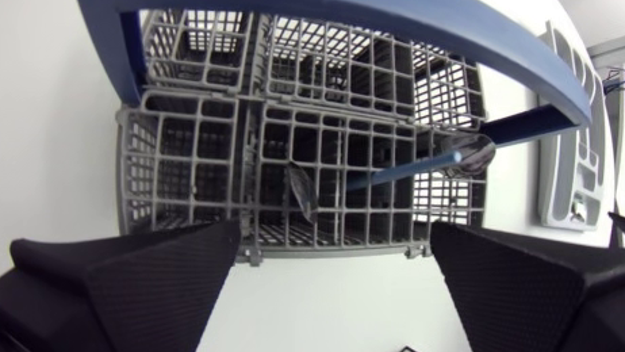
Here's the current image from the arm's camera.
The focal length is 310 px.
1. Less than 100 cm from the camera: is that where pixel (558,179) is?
Yes.
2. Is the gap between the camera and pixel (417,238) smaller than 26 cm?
Yes.
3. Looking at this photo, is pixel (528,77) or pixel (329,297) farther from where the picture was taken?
pixel (329,297)
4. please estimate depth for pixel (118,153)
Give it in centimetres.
Pixel (118,153) sits about 11.9 cm away.
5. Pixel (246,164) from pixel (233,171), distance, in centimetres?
My estimate is 0.7 cm.
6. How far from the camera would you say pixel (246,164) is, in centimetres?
It's roughly 14.6 cm from the lens.
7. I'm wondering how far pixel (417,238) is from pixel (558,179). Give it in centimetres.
Estimated: 43.0 cm.
